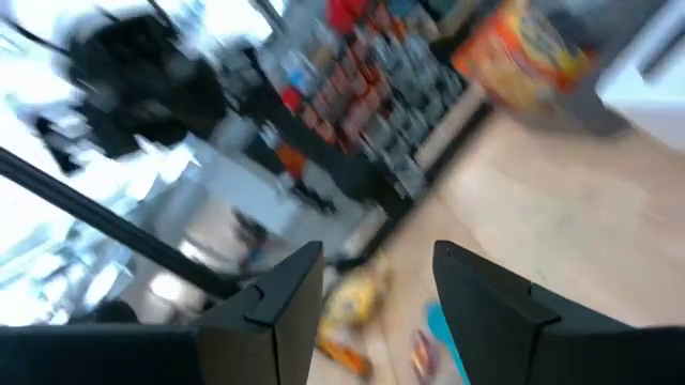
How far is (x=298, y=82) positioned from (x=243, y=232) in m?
3.816

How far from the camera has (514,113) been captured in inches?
19.31

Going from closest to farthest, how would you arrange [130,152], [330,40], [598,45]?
[130,152], [598,45], [330,40]

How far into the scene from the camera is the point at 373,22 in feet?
6.807

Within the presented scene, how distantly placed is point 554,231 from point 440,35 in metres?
2.031

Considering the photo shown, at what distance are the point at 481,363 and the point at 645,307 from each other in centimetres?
25.0

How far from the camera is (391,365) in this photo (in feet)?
1.492

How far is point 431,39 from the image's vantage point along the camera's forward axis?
2.105m

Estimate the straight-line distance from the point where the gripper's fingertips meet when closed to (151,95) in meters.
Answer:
0.263

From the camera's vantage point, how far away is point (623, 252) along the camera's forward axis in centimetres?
28.0

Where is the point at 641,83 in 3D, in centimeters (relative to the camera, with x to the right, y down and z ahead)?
(24.9, -9.3, 28.7)

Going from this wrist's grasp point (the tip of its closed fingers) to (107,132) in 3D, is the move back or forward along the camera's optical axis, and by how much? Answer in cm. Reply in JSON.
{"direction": "forward", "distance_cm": 16.4}

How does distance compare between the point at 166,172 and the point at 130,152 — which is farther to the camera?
the point at 166,172

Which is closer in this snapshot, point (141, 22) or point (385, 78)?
point (141, 22)

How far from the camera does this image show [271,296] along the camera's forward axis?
0.069 meters

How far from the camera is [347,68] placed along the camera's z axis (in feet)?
7.160

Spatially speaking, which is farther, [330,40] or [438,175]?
[330,40]

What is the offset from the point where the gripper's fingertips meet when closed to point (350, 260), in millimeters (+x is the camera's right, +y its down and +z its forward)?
(2, 115, 601)

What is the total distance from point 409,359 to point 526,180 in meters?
0.272

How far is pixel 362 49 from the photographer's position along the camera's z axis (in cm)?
212.8

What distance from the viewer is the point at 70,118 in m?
0.272

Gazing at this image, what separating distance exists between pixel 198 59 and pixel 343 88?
2.028 m

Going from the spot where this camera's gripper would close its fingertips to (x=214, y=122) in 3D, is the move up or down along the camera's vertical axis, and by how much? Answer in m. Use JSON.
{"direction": "up", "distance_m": 0.080}

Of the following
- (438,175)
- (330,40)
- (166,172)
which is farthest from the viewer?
(166,172)

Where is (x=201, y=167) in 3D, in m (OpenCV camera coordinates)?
(-2.212, -0.428, 5.369)

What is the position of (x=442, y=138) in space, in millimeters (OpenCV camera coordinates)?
(215, -123, 756)

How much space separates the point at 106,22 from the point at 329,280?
2.083 ft
